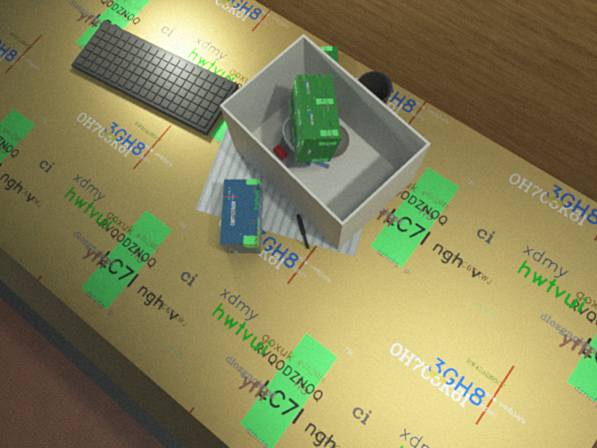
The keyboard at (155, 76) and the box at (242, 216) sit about 39.4 centimetres from each other.
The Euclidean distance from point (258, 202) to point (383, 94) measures 33.1 centimetres.
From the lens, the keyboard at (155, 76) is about 107.9 centimetres away.
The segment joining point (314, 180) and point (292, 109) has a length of 16.1 centimetres.
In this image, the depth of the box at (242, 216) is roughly 92.5 centimetres.
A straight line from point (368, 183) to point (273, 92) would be 25.5 centimetres long.
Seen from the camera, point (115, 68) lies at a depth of 108.8 centimetres.
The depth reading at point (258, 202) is 93.2 centimetres.
